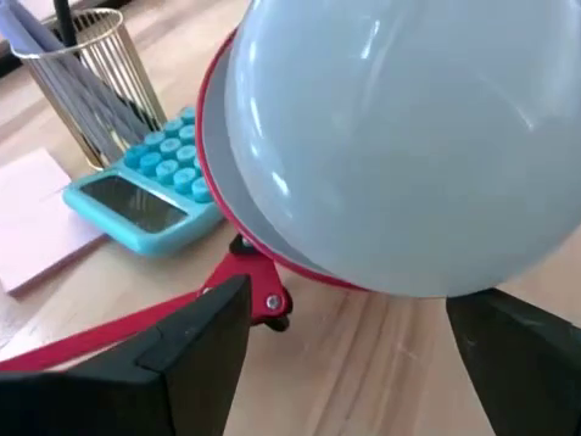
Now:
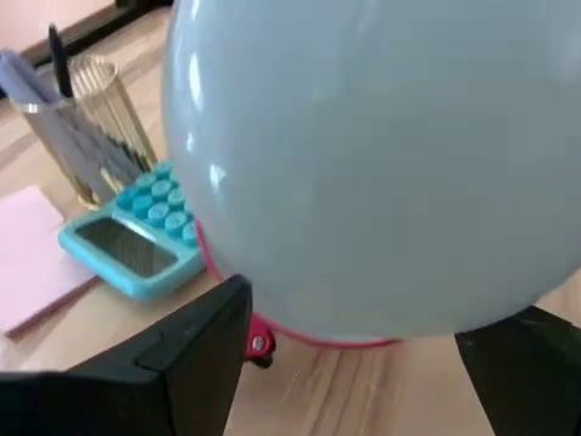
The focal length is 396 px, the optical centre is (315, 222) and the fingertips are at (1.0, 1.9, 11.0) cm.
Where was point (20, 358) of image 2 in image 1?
[24, 318]
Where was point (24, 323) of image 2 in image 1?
[29, 283]
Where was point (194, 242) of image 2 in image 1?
[204, 197]
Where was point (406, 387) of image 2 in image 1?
[435, 342]
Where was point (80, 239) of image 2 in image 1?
[88, 198]
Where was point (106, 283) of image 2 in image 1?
[114, 240]
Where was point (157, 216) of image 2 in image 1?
[165, 171]
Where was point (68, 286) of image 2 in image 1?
[76, 245]
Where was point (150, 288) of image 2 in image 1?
[158, 244]
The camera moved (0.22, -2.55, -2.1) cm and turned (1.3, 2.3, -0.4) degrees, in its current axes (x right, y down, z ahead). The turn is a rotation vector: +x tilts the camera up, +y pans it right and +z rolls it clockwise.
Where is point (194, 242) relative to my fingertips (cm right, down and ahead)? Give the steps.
Match in image 1: (204, 197)
Lens distortion: small
Corrected for the turn = (204, 197) rotated by (-1.3, -2.3, 0.4) degrees = (187, 205)
Parallax in y = 205 - 242 = -37 px
Pixels from centre = 205 - 222 = -17 px
Depth = (focal length * move down - pixels from centre * move ahead) / parallax = (396 * (-2.55) - (-17) * (-2.1)) / (-37) = (-1009.8 - 35.7) / (-37) = -1045.5 / (-37) = 28.3 cm
Right of the camera = (x - centre x) * depth / focal length = (194 - 315) * 28.3 / 396 = -8.6 cm
Down from the camera = (y - centre y) * depth / focal length = (242 - 222) * 28.3 / 396 = 1.4 cm
Offset = (right, down, depth) - fingertips = (-8.6, 1.4, 28.3) - (1.0, 1.9, 11.0) = (-9.6, -0.5, 17.3) cm
Between the fingers? no
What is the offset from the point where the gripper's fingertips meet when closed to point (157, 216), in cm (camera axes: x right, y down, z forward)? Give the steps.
Match in image 1: (165, 171)
Lens distortion: small
Corrected for the turn = (165, 171) rotated by (-1.3, -2.3, 0.4) degrees = (147, 178)
Parallax in y = 178 - 216 = -38 px
Pixels from centre = 178 - 222 = -44 px
Depth = (focal length * move down - pixels from centre * move ahead) / parallax = (396 * (-2.55) - (-44) * (-2.1)) / (-38) = (-1009.8 - 92.4) / (-38) = -1102.2 / (-38) = 29.0 cm
Right of the camera = (x - centre x) * depth / focal length = (157 - 315) * 29.0 / 396 = -11.6 cm
Down from the camera = (y - centre y) * depth / focal length = (216 - 222) * 29.0 / 396 = -0.4 cm
Offset = (right, down, depth) - fingertips = (-11.6, -0.4, 29.0) - (1.0, 1.9, 11.0) = (-12.6, -2.3, 18.0) cm
Between the fingers? no
